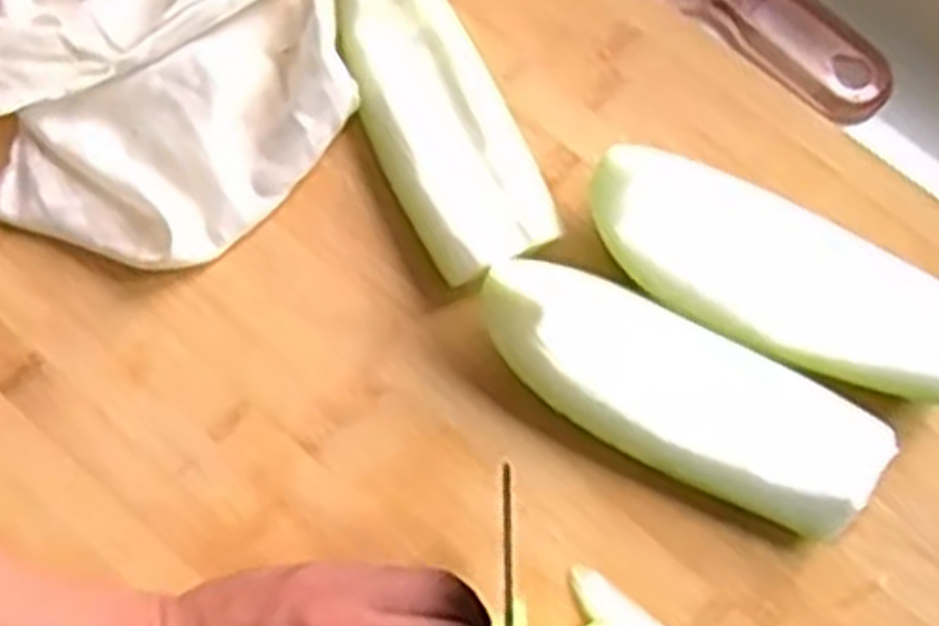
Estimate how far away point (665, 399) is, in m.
0.474
